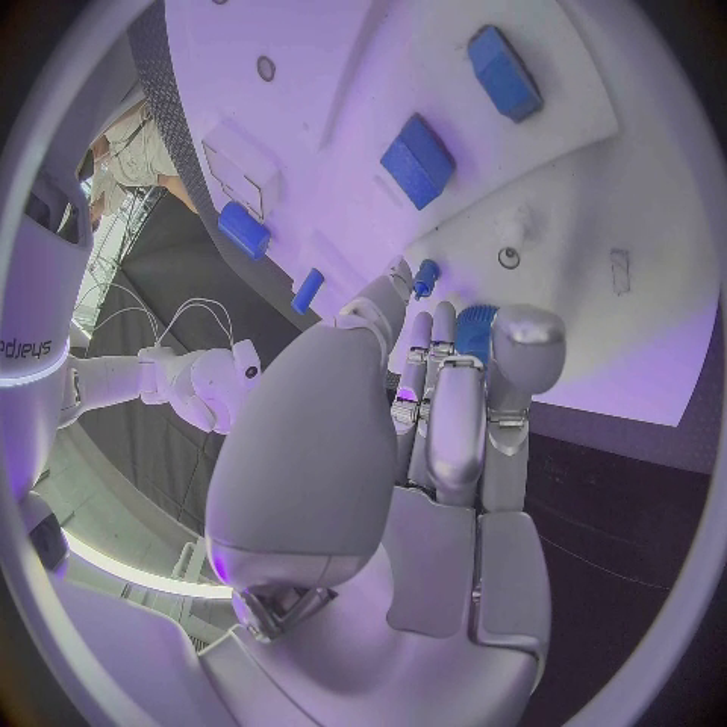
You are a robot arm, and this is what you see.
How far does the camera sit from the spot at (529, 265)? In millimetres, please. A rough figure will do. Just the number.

66

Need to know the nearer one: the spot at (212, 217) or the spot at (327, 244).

spot at (327, 244)

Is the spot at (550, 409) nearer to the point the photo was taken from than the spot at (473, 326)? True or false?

false

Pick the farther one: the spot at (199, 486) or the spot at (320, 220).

spot at (199, 486)

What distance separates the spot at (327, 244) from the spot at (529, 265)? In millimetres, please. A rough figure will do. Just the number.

138

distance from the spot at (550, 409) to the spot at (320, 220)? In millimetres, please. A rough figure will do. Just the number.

236

